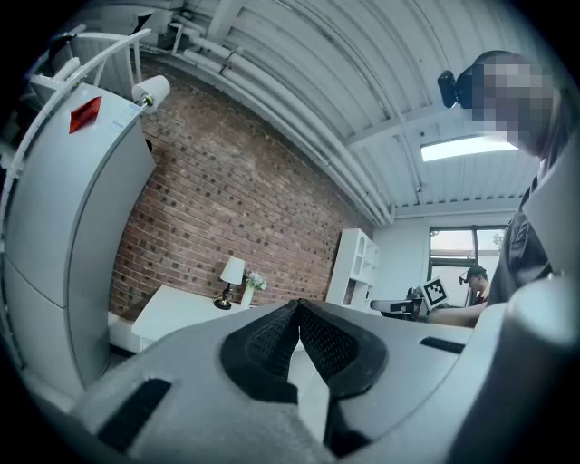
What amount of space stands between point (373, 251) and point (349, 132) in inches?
68.94

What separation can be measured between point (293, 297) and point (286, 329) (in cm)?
147.2

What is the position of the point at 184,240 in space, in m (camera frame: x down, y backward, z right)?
(0.060, -0.845, -0.786)

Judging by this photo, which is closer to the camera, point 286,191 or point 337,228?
point 286,191

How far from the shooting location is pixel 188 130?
81.1 centimetres

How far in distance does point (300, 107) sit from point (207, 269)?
1589 millimetres

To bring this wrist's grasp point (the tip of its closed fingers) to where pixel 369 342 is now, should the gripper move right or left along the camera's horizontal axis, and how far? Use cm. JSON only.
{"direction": "right", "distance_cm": 2.8}

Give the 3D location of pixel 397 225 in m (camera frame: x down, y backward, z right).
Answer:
(-0.140, -2.281, 2.025)

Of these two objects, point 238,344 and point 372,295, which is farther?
point 372,295

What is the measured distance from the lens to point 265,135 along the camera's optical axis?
1.24 meters

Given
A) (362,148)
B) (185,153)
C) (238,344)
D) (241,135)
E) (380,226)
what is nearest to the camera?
(238,344)

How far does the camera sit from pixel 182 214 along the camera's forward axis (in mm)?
838

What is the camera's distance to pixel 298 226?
1.48 metres

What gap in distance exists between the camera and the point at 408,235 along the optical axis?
2069 millimetres

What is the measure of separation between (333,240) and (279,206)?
0.92 meters

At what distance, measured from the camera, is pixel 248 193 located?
115.1 cm

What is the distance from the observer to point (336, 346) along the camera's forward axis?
0.205 ft

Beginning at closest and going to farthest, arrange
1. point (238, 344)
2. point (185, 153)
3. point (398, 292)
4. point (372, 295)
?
1. point (238, 344)
2. point (185, 153)
3. point (398, 292)
4. point (372, 295)

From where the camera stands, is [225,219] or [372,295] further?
[372,295]

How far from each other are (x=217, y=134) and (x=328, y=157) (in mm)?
1196

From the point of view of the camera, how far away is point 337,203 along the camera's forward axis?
1915 mm

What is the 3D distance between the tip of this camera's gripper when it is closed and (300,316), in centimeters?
1.8

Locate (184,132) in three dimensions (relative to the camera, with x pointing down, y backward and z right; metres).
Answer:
(-0.811, -0.792, -0.879)

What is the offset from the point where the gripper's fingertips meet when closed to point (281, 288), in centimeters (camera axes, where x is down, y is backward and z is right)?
(51.7, -121.8, -12.3)

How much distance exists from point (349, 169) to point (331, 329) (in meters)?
1.91

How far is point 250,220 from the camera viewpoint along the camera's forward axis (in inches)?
45.61

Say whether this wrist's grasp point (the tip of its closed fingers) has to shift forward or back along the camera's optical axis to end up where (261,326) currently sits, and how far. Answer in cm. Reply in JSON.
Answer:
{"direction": "back", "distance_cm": 4.2}
